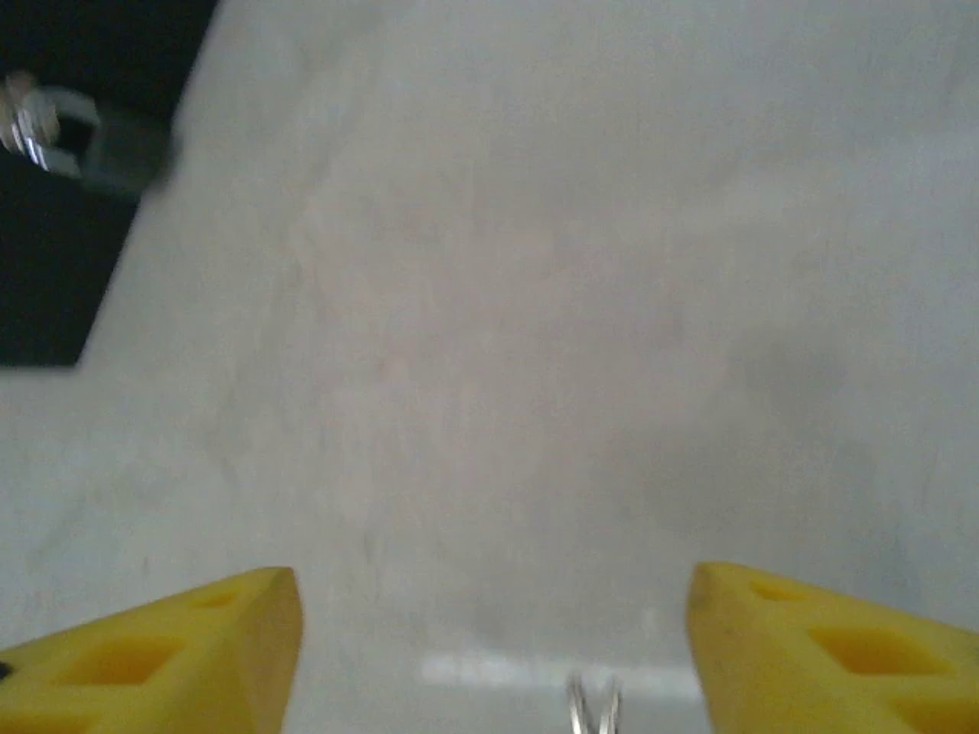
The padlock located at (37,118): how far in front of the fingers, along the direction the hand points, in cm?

16.4 centimetres

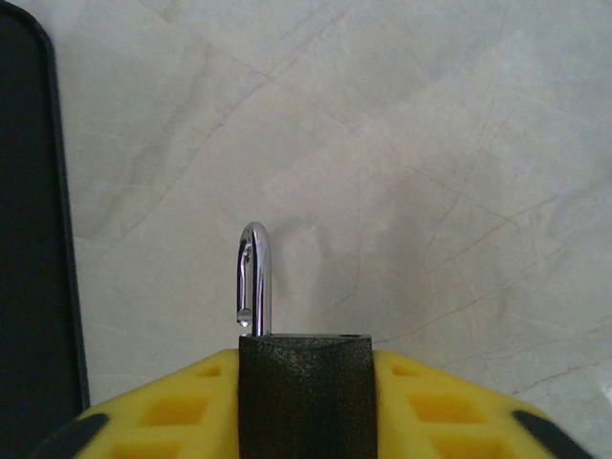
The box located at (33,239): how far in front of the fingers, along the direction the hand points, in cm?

7.2 centimetres

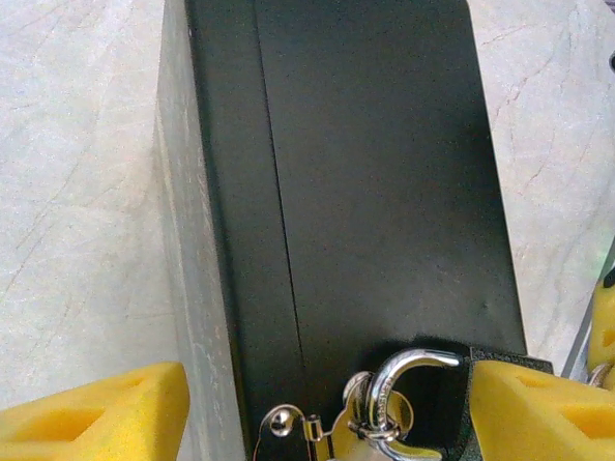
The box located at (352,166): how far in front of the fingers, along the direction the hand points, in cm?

3.1 centimetres

